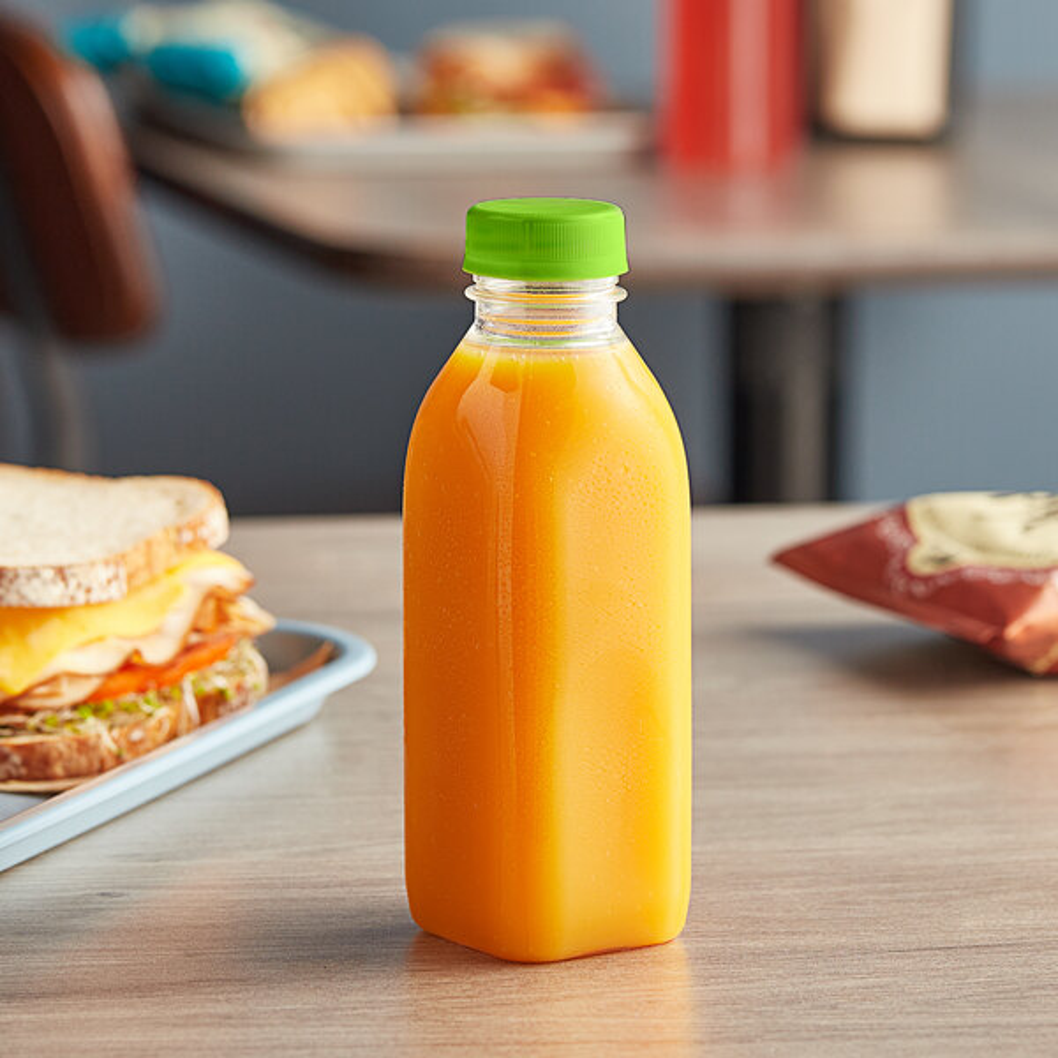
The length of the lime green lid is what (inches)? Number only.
1.4
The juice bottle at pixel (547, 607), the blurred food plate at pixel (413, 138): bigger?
blurred food plate
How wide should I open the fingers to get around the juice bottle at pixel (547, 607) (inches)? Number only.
2.7
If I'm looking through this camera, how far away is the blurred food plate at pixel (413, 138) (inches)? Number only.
79.8
